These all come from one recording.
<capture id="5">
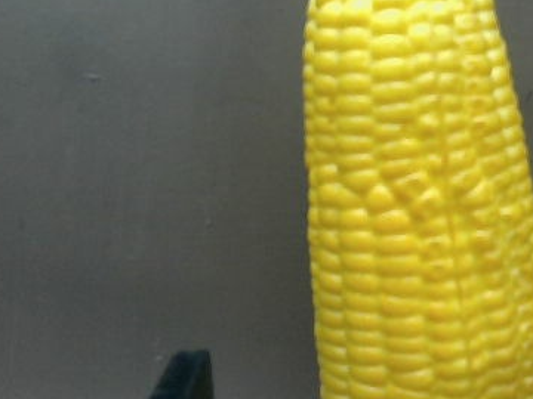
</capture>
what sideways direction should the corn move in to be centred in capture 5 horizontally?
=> Left
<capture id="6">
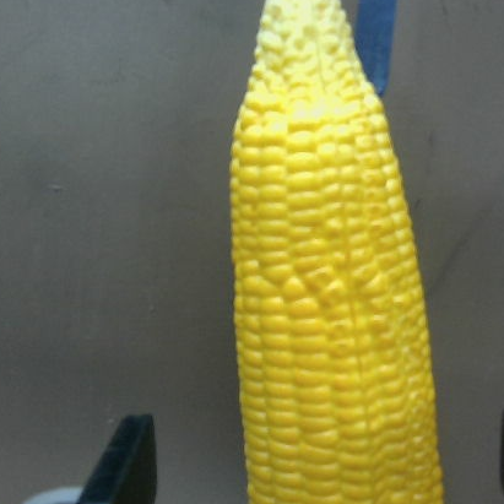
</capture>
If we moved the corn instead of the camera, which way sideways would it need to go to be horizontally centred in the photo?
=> Left
